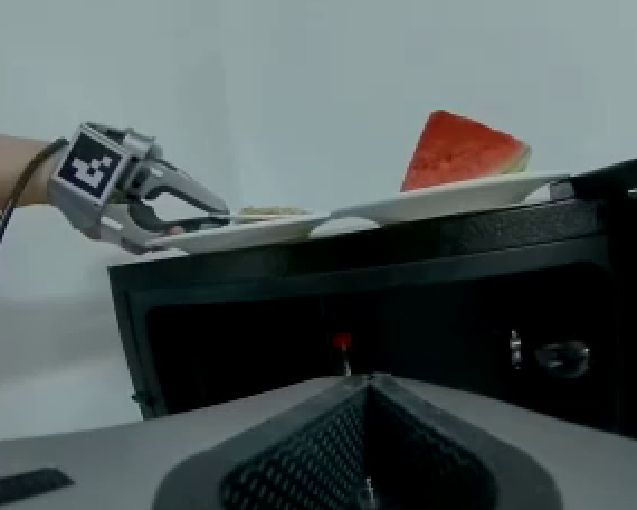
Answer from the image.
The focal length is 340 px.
Query: Find the distance between the watermelon at column 463, row 150 and the spot at column 119, row 121. No need to be exact. Reply in plain English.
Result: They're about 627 mm apart.
Query: does the camera sit more than 300 mm from the open fridge at column 436, row 307
Result: yes
Query: Which has the larger distance to the camera, the spot at column 240, row 39 or the watermelon at column 463, row 150? Reply in plain English.
Result: The spot at column 240, row 39 lies farther out.
Query: From the camera's point of view, which is nearer: the spot at column 340, row 21 or the spot at column 618, row 410? Reply in plain English.
Result: The spot at column 618, row 410, by the look of it.
